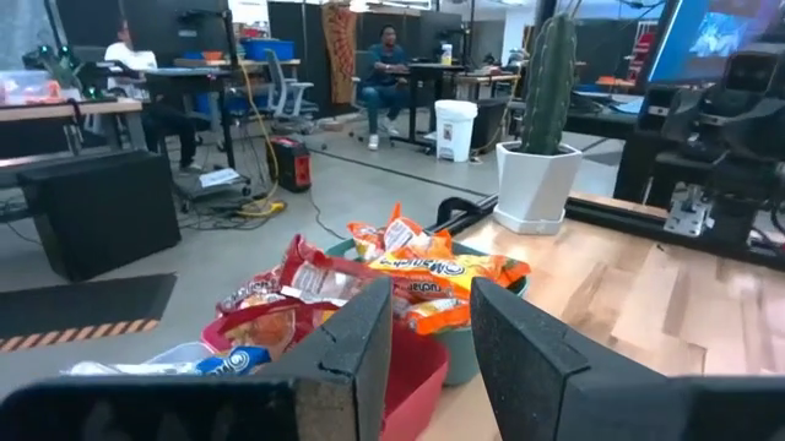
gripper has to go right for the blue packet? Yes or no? no
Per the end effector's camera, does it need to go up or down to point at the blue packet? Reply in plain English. In the camera picture, the jaws need to travel toward the blue packet by going down.
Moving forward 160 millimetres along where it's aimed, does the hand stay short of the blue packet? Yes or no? no
